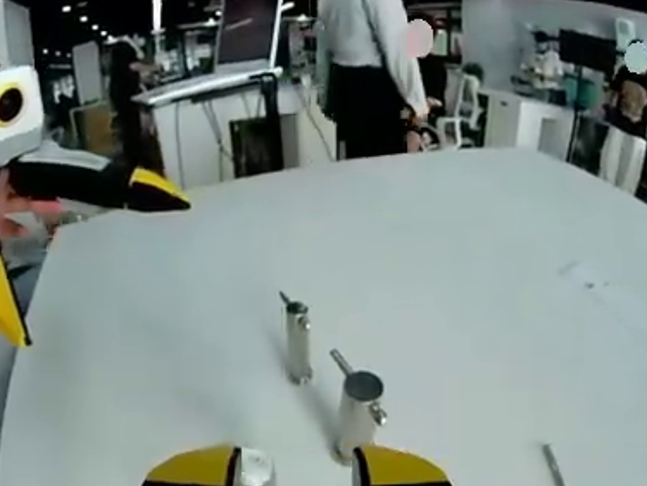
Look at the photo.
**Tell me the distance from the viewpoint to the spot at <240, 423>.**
Approximately 20.6 centimetres.

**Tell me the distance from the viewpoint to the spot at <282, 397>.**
Approximately 22.6 centimetres.

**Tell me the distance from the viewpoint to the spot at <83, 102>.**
Approximately 348.8 centimetres.

